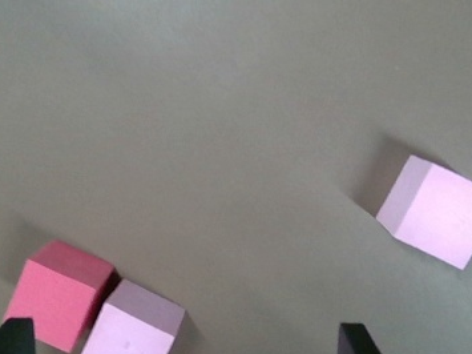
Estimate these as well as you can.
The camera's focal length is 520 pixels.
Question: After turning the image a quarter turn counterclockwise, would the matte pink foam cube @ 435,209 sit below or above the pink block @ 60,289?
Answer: above

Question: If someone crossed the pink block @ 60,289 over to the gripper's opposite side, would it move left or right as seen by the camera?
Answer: right

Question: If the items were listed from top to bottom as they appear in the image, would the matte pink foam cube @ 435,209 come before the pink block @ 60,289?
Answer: yes

